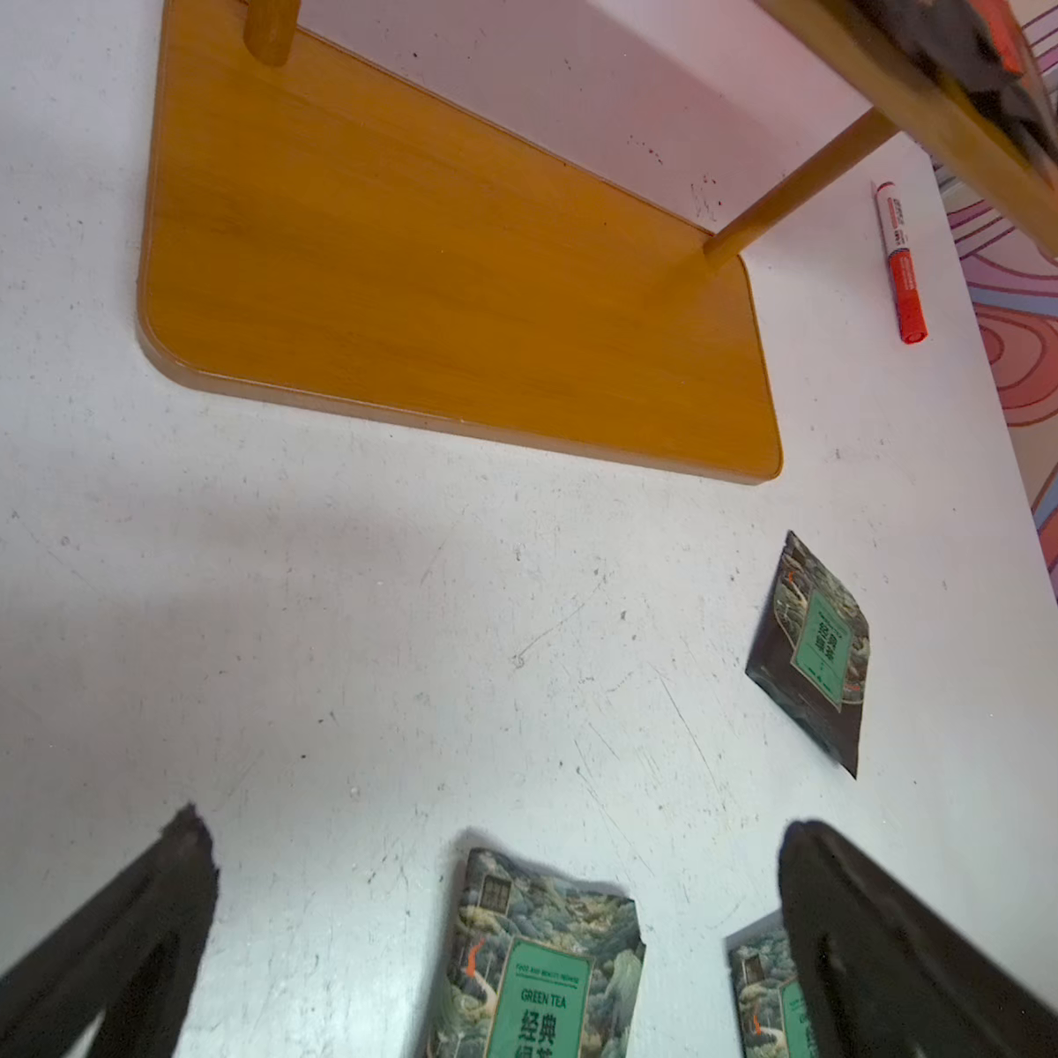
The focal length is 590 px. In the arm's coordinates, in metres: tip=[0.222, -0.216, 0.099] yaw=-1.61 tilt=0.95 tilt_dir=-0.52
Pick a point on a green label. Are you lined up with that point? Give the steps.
Green label: pixel (542, 994)
Spot straight below the gripper: (328, 810)
Gap right in the image: about 0.068 m
Gap up in the image: about -0.050 m
Image right, in the arm's axes = (cos(yaw), sin(yaw)) = (cos(-1.61), sin(-1.61)) = (-0.039, -0.999)
Image up, in the arm's axes = (-sin(yaw), cos(yaw)) = (0.999, -0.039)
Move = gap right * image right + gap up * image up = 0.068 * (-0.039, -0.999) + (-0.050) * (0.999, -0.039) = (-0.053, -0.066) m
Goal = tip + move = (0.222, -0.216) + (-0.053, -0.066) = (0.169, -0.282) m
Length of the move = sqrt((-0.053)^2 + (-0.066)^2) = 0.085 m
Lined up (within 0.02 m)? 0.085 >= 0.02, so no
